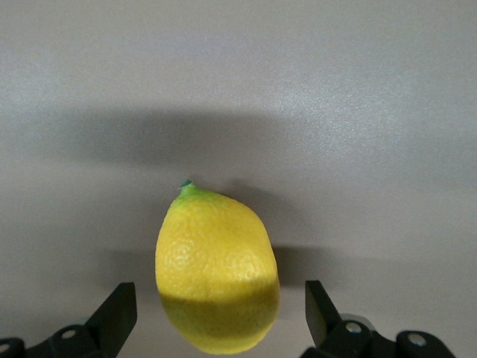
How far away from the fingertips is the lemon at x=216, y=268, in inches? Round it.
2
